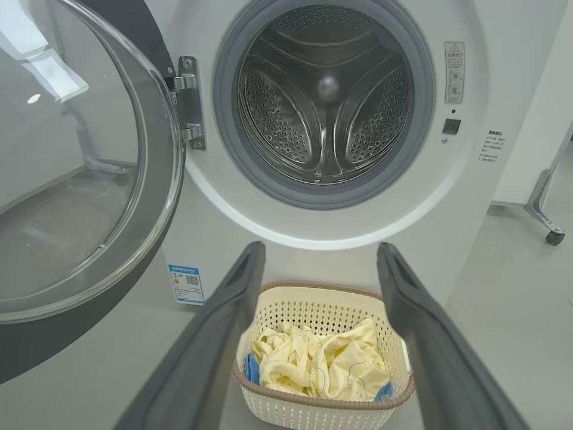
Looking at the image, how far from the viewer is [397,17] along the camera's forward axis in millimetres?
348

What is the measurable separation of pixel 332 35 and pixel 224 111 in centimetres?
18.7

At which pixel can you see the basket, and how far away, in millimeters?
(320, 412), 403 millimeters

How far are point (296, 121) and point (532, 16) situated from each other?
333mm

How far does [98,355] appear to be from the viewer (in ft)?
1.962

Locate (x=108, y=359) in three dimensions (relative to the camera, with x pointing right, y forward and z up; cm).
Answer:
(-33.3, 58.9, -27.3)

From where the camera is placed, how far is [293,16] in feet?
1.215

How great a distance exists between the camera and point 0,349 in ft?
0.944

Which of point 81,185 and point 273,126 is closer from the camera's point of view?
point 81,185

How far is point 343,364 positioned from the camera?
479 millimetres

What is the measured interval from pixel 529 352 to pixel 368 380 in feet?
1.396

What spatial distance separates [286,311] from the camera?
59.6cm

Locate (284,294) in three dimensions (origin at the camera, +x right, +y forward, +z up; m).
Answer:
(-0.003, 0.581, -0.155)

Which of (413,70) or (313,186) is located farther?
(313,186)

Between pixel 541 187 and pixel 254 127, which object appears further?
pixel 541 187

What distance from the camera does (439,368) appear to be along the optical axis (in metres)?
0.062

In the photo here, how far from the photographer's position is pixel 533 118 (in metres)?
0.914

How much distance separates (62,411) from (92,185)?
16.83 inches
